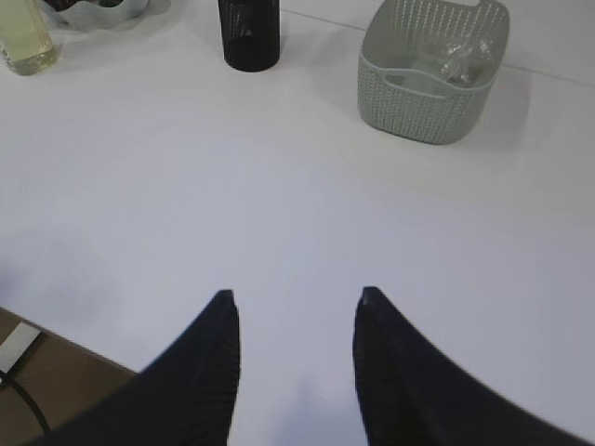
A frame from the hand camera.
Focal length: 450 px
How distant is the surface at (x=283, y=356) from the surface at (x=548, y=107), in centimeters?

Just about 47.2cm.

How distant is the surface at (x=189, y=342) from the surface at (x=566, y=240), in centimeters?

Just about 47.3cm.

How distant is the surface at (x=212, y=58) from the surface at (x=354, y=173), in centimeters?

Just about 29.0cm.

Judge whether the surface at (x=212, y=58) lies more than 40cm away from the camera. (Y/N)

Y.

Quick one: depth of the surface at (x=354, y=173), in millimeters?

I'd estimate 516mm.

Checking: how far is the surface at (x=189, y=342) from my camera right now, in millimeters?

Roughly 89mm.

